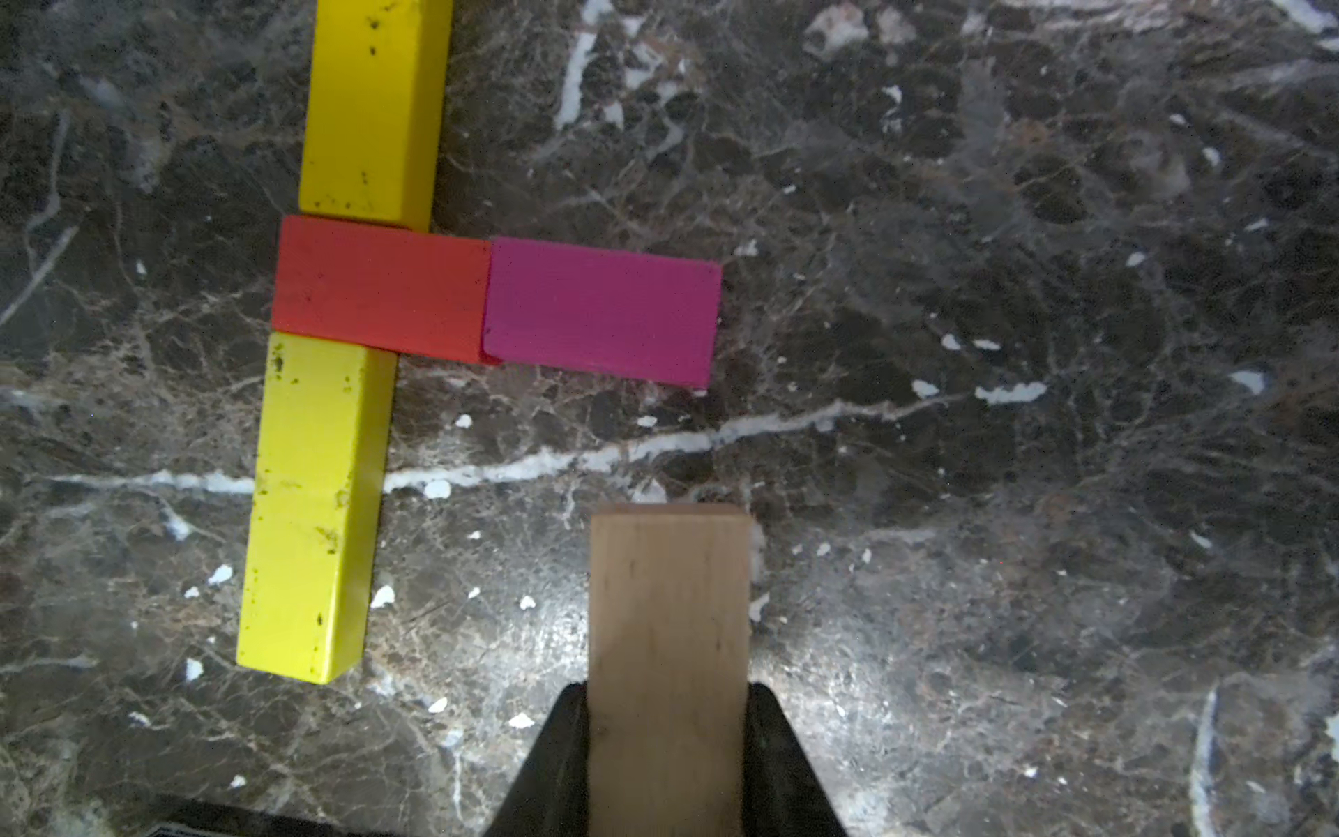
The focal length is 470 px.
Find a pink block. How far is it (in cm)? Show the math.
Location: (588, 309)
Opposite edges: (487, 298), (715, 326)
Apparent size = √((715 − 487)² + (326 − 298)²) = 230 px
True size ≈ 5.9 cm
Distance from the camera = focal length × true size / apparent size = 470 × 5.9 / 230 = 12.1 cm
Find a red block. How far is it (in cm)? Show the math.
Location: (374, 286)
Opposite edges: (276, 272), (485, 303)
Apparent size = √((485 − 276)² + (303 − 272)²) = 211 px
True size ≈ 5.9 cm
Distance from the camera = focal length × true size / apparent size = 470 × 5.9 / 211 = 13.1 cm
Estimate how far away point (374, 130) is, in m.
0.124
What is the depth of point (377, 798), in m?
0.146
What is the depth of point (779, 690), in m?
0.134
